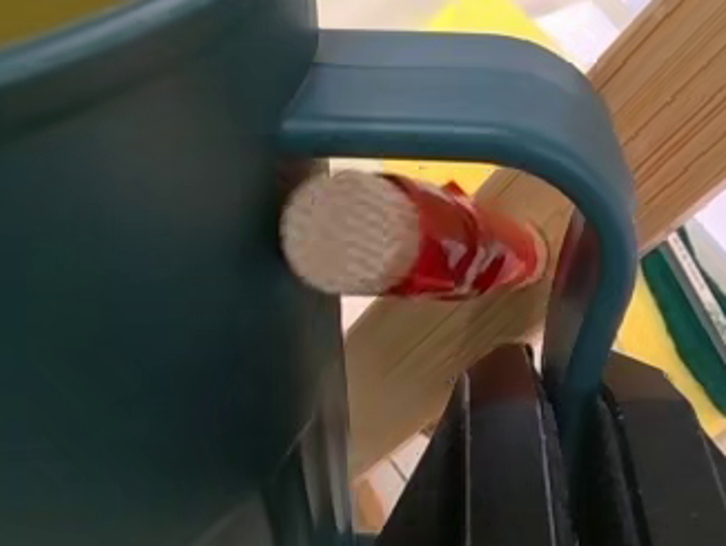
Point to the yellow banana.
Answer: No yellow banana visible.
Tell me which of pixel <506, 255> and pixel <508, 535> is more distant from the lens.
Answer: Pixel <506, 255>.
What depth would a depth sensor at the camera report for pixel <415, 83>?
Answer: 0.077 metres.
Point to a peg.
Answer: <348, 232>
